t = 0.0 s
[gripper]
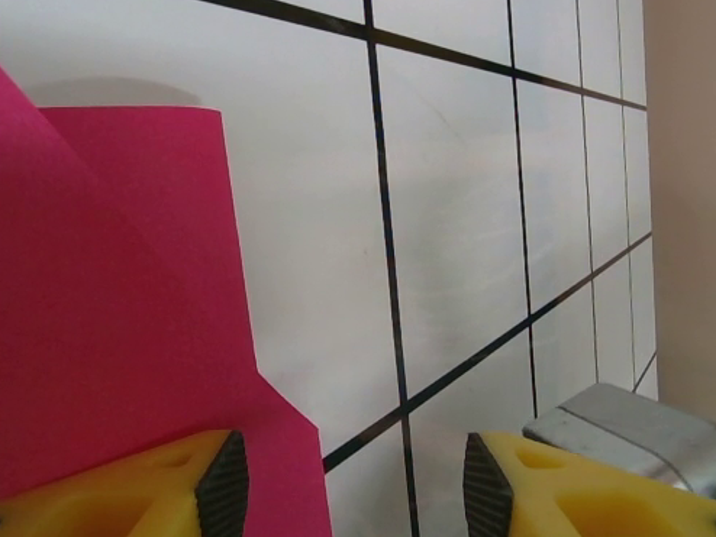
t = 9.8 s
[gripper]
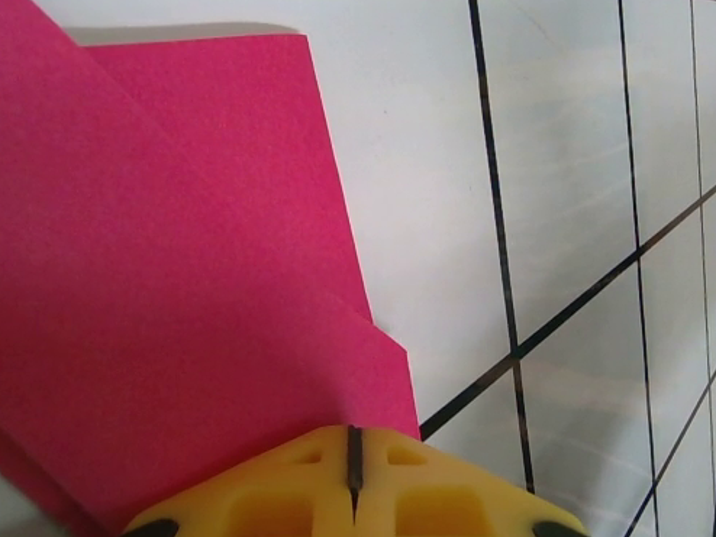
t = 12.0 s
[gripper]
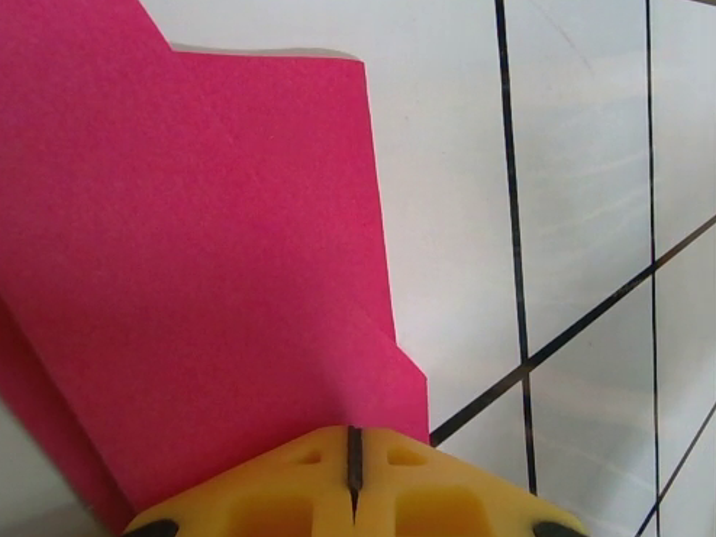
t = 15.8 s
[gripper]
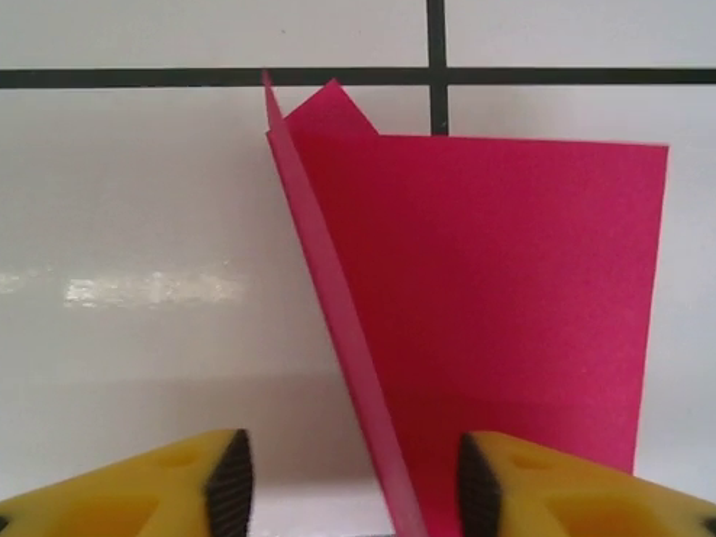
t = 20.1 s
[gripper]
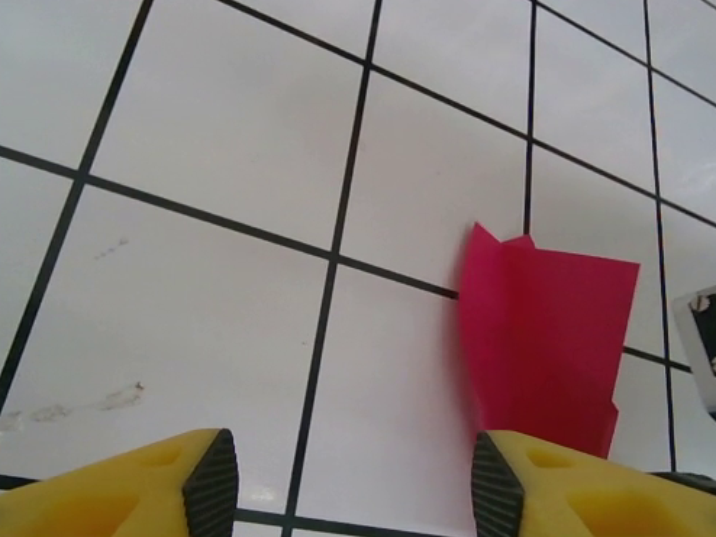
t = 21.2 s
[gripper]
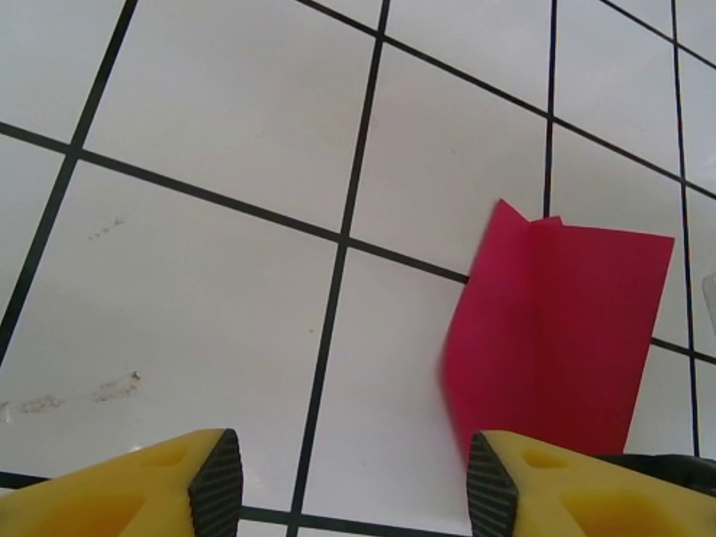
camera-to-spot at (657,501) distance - 7.0 centimeters.
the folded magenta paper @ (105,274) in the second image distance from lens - 6.7 centimeters.
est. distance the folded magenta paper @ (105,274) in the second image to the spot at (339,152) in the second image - 4.7 centimeters.
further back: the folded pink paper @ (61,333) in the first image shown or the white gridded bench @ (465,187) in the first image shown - The white gridded bench.
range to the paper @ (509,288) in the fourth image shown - 12.0 centimeters.
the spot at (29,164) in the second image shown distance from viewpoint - 6.0 centimeters.
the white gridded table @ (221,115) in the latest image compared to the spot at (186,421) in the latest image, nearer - The spot at (186,421) in the latest image.
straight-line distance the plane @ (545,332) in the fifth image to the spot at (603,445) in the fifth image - 5.3 centimeters.
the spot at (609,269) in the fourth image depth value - 12.4 centimeters.
